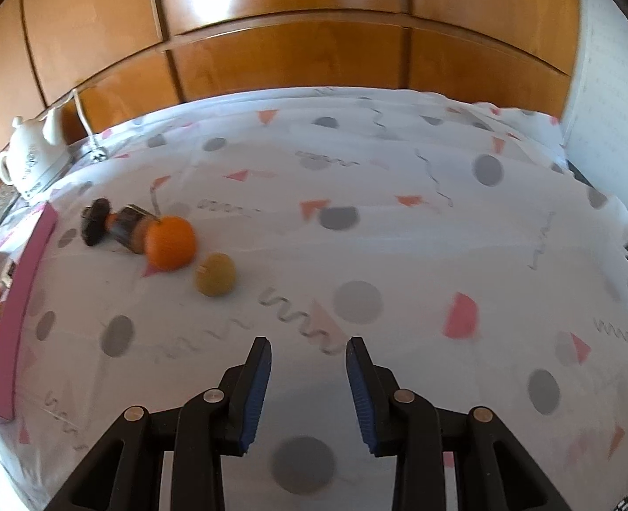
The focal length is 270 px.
Of the two, the point at 323,376 and the point at 185,73, the farther is the point at 185,73.
The distance between the camera and the point at 358,309 comes out to 0.16 m.
Between the patterned cloth seen at 401,238 and the point at 358,309, the distance is 0.07 m.
The camera sees the patterned cloth seen at 401,238 at a depth of 0.19 m.
Going straight from the point at 185,73 to the point at 241,119 covers 0.20 m.
The point at 241,119 appears at a camera distance of 0.30 m.
Seen from the camera, the point at 413,74 lies at a depth of 0.35 m.
